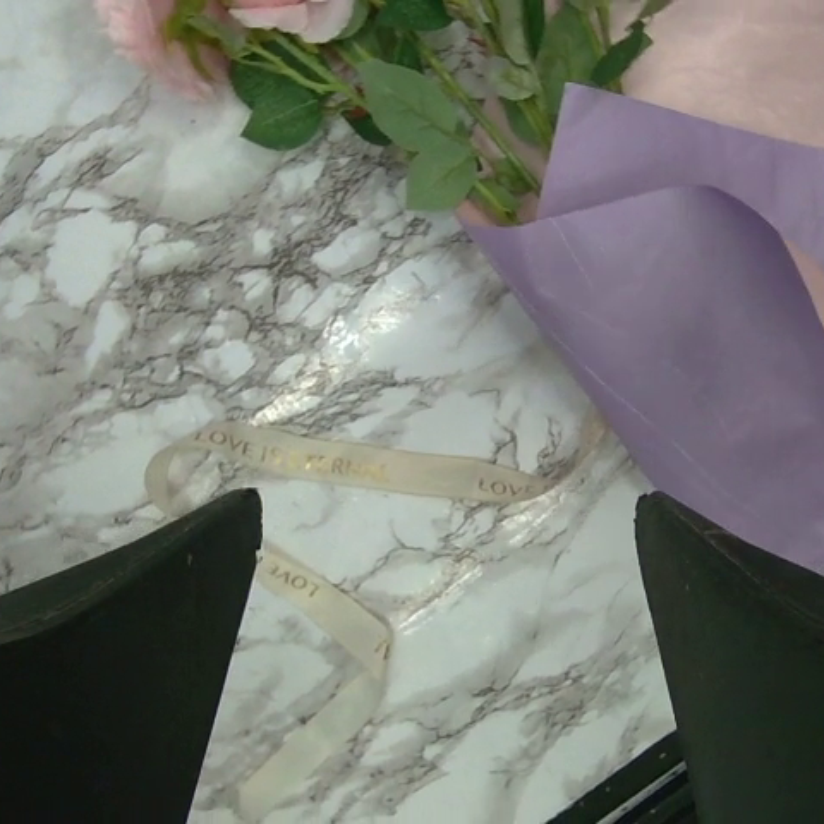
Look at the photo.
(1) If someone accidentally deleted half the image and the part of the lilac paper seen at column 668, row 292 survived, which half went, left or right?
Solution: Left
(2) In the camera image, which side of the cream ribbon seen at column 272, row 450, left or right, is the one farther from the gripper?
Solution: Left
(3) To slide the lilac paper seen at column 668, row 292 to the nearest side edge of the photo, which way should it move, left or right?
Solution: Right
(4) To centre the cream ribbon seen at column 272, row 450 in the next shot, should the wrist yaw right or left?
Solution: Left
